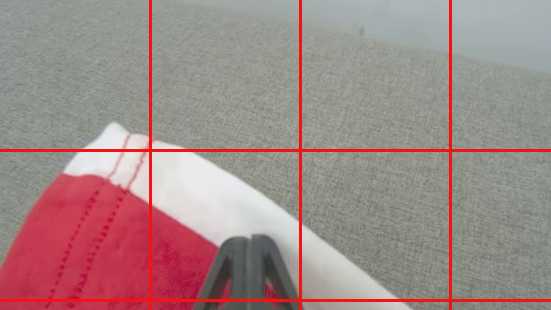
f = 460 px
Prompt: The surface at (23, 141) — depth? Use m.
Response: 0.214m from the camera.

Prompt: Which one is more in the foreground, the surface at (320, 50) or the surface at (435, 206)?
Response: The surface at (435, 206) is in front.

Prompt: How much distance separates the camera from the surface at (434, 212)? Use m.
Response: Roughly 0.182m from the viewpoint.

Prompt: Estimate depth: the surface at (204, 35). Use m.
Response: It's 0.280m away.

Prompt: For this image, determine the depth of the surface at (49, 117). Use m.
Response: Depth: 0.225m.

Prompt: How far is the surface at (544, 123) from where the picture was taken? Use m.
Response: Around 0.222m.

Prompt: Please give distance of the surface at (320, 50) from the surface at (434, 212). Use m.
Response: Estimated: 0.125m.

